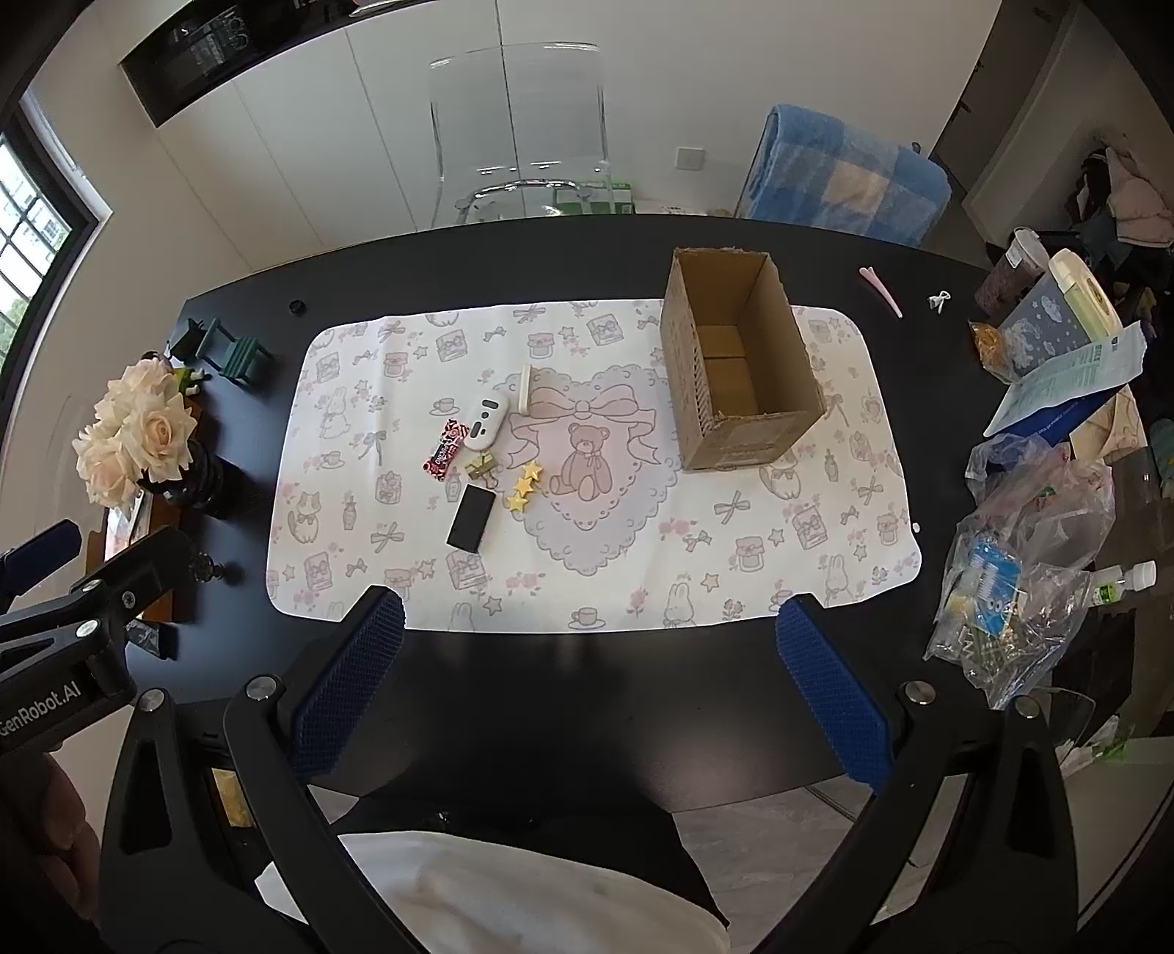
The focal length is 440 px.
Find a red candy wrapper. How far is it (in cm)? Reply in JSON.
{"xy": [454, 432], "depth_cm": 46.4}
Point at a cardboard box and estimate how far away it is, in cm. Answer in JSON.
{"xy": [748, 395], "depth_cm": 47.1}
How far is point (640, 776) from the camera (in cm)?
34.3
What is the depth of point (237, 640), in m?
0.38
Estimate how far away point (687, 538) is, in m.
0.42
